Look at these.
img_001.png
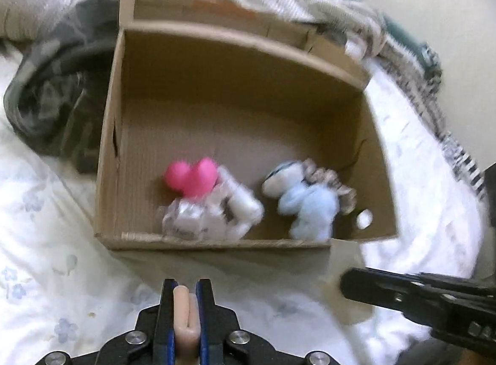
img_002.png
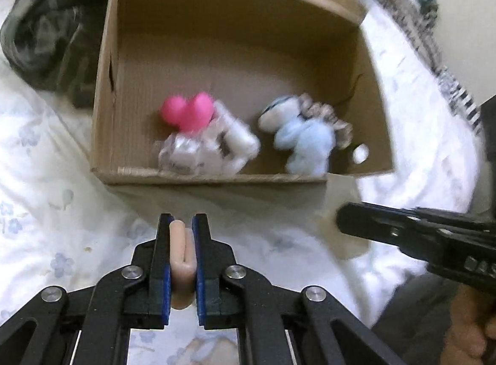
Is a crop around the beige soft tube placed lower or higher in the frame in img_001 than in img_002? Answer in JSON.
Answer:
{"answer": "lower"}
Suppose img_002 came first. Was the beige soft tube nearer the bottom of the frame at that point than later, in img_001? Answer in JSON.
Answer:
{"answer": "no"}
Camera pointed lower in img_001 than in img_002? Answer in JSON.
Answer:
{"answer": "no"}
